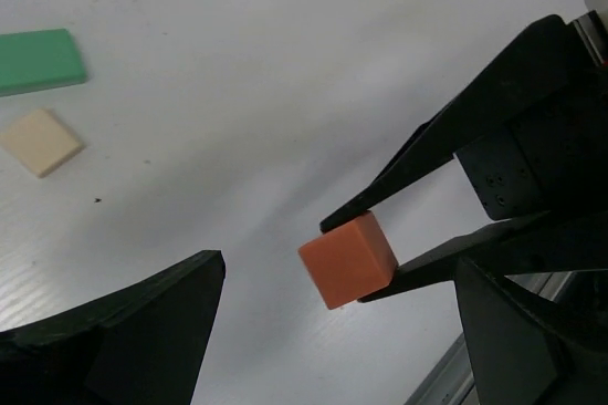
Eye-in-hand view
Q: To drag a cursor across this photo from the orange block seen at (x=349, y=262) to the pale wood block seen at (x=38, y=139), which way would you move the mouse, left or right?
[1] right
[2] left
A: 2
Q: In a selfie-style mirrored version of this photo, is the pale wood block seen at (x=38, y=139) on the left side?
[1] no
[2] yes
A: 1
